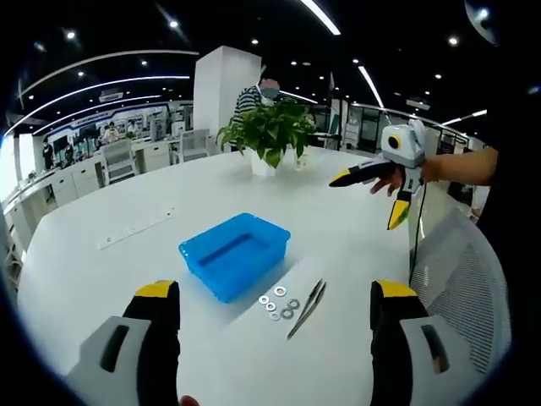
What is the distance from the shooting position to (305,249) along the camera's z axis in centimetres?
35.7

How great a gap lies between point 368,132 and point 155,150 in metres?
6.22

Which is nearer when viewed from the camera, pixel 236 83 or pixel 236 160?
pixel 236 160

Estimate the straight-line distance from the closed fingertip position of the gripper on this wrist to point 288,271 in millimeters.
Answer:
197

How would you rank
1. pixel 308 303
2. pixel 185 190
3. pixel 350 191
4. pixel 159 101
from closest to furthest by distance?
pixel 308 303
pixel 185 190
pixel 350 191
pixel 159 101

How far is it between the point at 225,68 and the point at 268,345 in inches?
143.24

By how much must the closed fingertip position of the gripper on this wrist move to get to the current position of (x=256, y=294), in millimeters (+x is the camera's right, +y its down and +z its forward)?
(-31, 83, 136)

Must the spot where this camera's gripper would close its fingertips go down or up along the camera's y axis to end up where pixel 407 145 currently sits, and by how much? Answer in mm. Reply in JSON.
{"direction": "up", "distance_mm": 151}

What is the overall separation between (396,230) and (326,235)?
228 mm

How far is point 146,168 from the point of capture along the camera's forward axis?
2044 millimetres

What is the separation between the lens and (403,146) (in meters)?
0.22

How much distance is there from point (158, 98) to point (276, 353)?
6481 mm

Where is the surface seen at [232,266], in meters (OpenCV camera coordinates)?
(-0.074, 0.113, 0.299)

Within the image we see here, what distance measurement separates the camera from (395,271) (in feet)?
0.93

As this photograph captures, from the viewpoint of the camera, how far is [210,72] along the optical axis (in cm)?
257.3

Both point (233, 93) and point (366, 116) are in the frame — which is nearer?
point (233, 93)

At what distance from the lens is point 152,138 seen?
2.51 meters

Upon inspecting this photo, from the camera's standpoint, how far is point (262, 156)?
0.66 m

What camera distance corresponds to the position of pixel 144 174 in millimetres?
790

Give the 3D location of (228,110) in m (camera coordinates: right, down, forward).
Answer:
(-0.836, -1.709, 2.884)

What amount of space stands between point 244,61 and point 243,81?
1.585ft

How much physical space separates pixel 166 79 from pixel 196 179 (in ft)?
16.88

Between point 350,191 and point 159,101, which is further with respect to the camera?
point 159,101

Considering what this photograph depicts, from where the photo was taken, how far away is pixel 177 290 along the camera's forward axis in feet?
0.29

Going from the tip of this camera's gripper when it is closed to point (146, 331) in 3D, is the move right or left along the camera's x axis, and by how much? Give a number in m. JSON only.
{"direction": "left", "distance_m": 0.058}

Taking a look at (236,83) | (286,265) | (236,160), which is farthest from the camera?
(236,83)

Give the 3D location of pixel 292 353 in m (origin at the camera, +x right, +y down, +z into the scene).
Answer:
(0.023, 0.187, 0.164)
